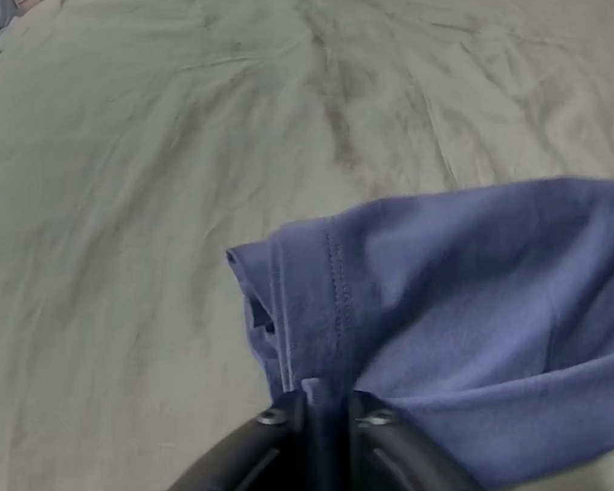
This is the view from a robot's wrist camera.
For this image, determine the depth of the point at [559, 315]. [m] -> 0.115 m
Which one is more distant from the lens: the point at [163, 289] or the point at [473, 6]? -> the point at [473, 6]
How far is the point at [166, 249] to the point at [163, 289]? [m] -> 0.021 m
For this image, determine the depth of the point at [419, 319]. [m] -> 0.124 m
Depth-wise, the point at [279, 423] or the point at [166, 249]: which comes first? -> the point at [279, 423]
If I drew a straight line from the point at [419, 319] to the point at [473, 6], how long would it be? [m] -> 0.384 m
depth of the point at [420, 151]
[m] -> 0.182 m
